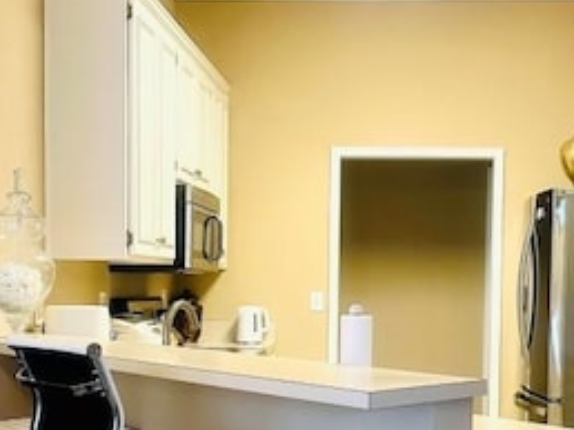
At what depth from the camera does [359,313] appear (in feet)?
6.55

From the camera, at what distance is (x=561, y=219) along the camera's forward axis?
4.03m

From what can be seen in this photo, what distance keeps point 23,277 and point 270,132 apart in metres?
2.65

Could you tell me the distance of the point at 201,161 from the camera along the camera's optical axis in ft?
14.7

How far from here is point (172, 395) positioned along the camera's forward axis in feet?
7.45

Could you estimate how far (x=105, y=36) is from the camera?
10.8ft

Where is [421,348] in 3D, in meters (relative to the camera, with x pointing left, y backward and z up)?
(-1.00, -6.28, -0.99)

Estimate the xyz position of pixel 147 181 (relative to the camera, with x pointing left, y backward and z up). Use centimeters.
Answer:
(56, -354, 13)

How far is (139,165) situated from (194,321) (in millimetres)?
1570

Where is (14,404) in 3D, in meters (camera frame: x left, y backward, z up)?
(0.89, -2.82, -0.62)

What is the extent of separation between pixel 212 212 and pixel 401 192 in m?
2.35

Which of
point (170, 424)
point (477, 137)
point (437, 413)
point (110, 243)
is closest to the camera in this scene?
point (437, 413)

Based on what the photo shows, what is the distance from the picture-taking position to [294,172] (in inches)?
204

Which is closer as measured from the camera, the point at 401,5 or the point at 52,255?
the point at 52,255

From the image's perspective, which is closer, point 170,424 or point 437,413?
point 437,413

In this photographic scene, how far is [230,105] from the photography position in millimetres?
5230

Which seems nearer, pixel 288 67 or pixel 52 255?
pixel 52 255

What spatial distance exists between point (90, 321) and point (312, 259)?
94.5 inches

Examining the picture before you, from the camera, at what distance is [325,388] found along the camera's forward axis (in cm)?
155

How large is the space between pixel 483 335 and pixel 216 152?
2593 millimetres

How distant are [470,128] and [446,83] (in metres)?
0.30

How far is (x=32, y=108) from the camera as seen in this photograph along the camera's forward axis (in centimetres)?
324

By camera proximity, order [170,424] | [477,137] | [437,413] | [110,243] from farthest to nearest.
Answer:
[477,137] → [110,243] → [170,424] → [437,413]
